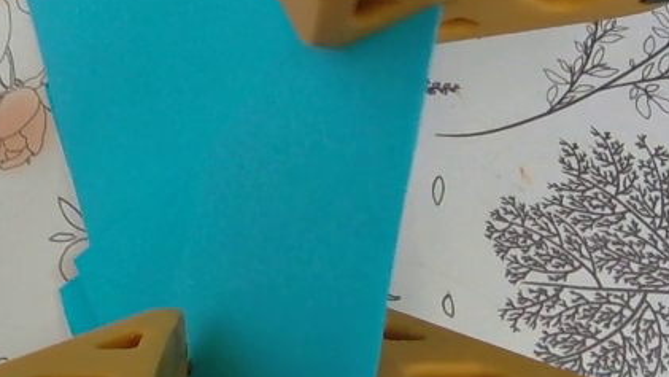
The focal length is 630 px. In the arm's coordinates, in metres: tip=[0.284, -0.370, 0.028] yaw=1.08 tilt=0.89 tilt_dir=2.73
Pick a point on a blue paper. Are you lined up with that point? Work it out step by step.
Blue paper: pixel (239, 155)
Going straight down, the gripper lands at: (260, 336)
Error right in the picture: about -0.001 m
Error up in the picture: about 0.023 m
Picture right, in the arm's axes = (cos(yaw), sin(yaw)) = (cos(1.08), sin(1.08)) = (0.471, 0.882)
Picture up, in the arm's axes = (-sin(yaw), cos(yaw)) = (-0.882, 0.471)
Move = error right * picture right + error up * picture up = -0.001 * (0.471, 0.882) + 0.023 * (-0.882, 0.471) = (-0.021, 0.010) m
Goal = tip + move = (0.284, -0.370) + (-0.021, 0.010) = (0.263, -0.360) m
Length of the move = sqrt((-0.021)^2 + 0.010^2) = 0.023 m
Lined up (within 0.02 m)? 0.023 >= 0.02, so no
